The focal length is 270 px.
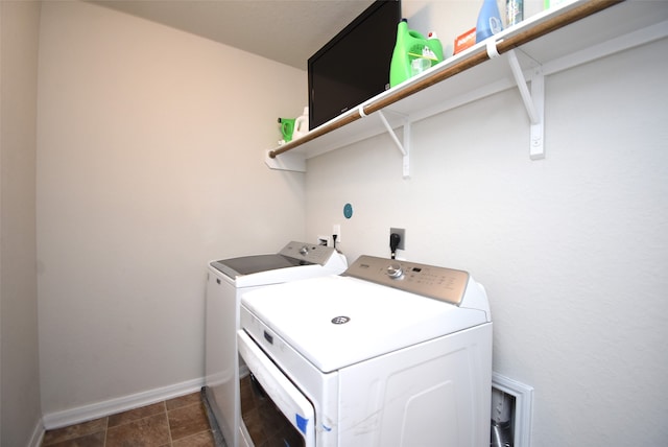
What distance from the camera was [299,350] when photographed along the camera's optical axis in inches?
28.4

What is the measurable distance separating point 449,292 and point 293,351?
57cm

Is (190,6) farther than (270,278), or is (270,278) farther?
(190,6)

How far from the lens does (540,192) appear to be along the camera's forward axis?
976 millimetres

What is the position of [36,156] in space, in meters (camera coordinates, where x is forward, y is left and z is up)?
(1.59, 1.73, 0.39)

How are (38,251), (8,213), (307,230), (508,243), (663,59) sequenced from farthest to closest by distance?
(307,230) → (38,251) → (8,213) → (508,243) → (663,59)

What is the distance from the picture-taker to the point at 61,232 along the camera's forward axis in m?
1.66

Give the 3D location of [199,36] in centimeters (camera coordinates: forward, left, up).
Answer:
(206, 101, 141)

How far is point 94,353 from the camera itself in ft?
5.78

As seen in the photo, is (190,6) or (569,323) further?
(190,6)

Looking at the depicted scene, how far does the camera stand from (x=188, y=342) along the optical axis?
204cm

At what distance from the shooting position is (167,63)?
1958 millimetres

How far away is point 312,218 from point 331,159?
0.56m

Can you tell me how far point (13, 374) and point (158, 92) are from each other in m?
1.77

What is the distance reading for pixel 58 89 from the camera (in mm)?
1654

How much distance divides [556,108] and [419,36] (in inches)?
27.1

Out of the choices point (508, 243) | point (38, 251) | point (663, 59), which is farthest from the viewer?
point (38, 251)

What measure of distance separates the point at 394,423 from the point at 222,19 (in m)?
2.41

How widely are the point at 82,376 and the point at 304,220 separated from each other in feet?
6.01

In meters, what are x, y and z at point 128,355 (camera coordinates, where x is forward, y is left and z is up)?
(1.86, 1.39, -0.90)

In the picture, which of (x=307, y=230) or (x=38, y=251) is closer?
(x=38, y=251)

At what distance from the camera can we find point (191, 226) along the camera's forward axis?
2.04 m

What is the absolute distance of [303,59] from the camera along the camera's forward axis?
235cm
